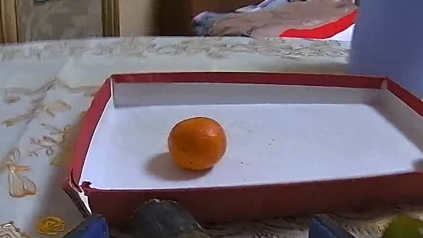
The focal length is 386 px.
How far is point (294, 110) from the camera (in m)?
0.397
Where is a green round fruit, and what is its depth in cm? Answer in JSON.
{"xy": [410, 235], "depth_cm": 19.3}
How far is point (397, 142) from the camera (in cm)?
34.6
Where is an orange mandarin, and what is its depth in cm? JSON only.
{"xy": [198, 142], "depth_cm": 27.7}
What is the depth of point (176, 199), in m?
0.217
